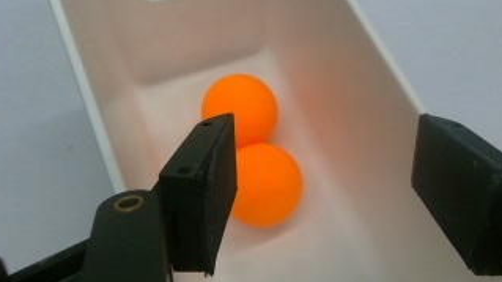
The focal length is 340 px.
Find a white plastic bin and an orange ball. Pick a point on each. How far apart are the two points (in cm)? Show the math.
White plastic bin: at (356, 263), depth ≈ 18.3 cm
Orange ball: at (266, 202), depth ≈ 16.4 cm
Difference across the image ≈ 5.9 cm
Depth difference = 18.3 − 16.4 = 1.9 cm
Distance = √(difference across the image² + depth difference²) = √(5.9² + 1.9²) = 6.2 cm
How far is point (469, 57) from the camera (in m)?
0.250
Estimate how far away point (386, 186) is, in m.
0.151
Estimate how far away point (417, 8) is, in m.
0.262
